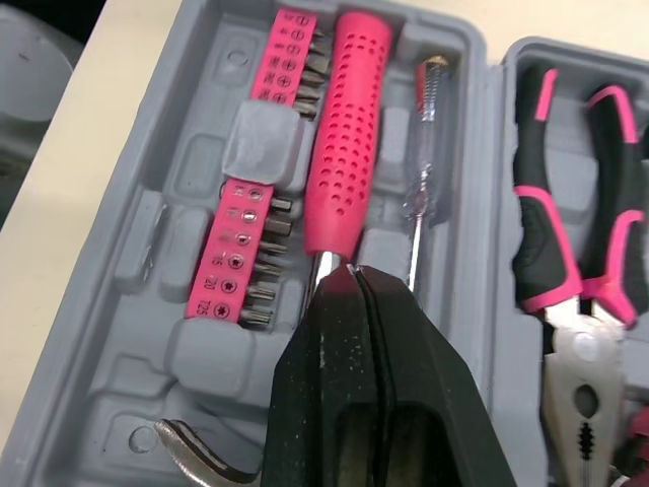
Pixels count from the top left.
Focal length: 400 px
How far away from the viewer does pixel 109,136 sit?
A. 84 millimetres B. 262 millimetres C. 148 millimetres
C
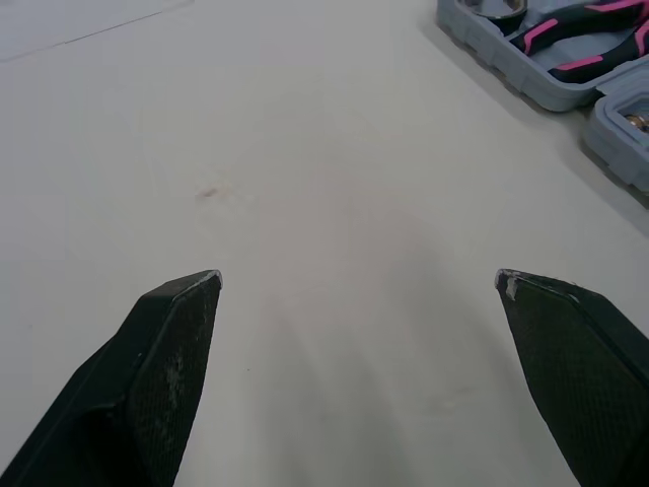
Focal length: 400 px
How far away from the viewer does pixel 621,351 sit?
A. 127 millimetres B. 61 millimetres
B
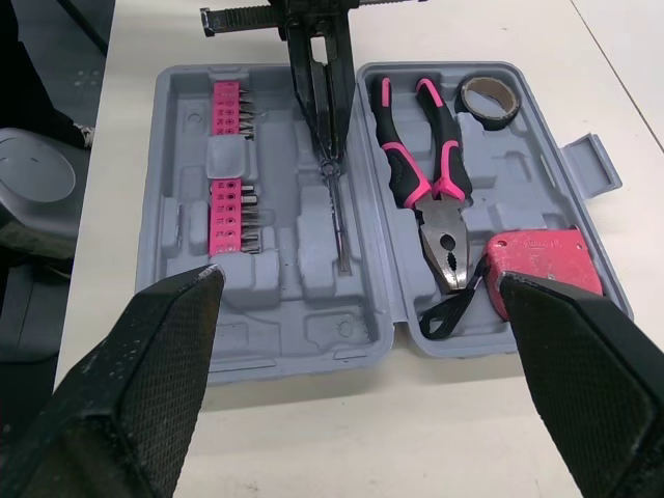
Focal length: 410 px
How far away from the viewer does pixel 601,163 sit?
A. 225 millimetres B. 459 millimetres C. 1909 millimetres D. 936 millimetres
A
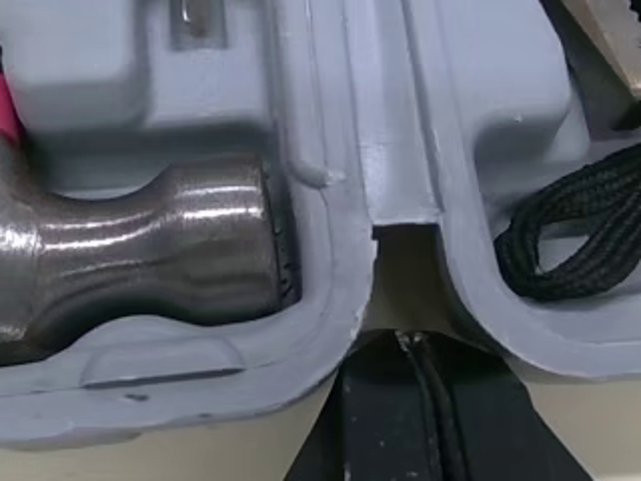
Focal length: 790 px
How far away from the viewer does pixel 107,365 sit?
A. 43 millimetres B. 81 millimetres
B
